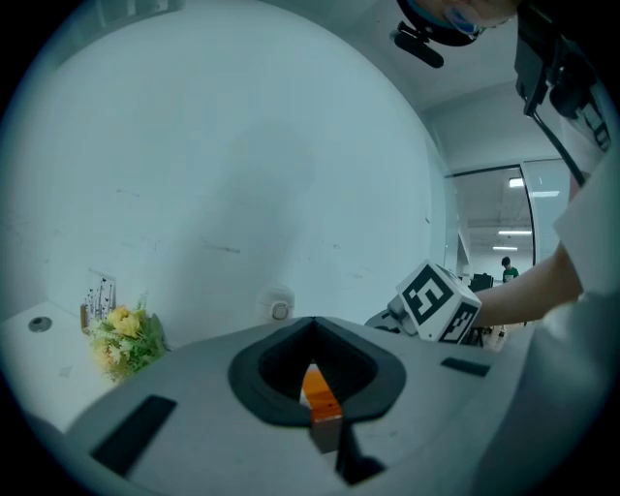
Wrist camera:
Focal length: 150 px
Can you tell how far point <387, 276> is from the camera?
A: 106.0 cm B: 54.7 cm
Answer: B: 54.7 cm
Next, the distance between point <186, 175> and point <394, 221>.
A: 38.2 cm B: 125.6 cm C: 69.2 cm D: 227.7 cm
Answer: C: 69.2 cm
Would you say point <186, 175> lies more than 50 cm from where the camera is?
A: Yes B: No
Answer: B: No
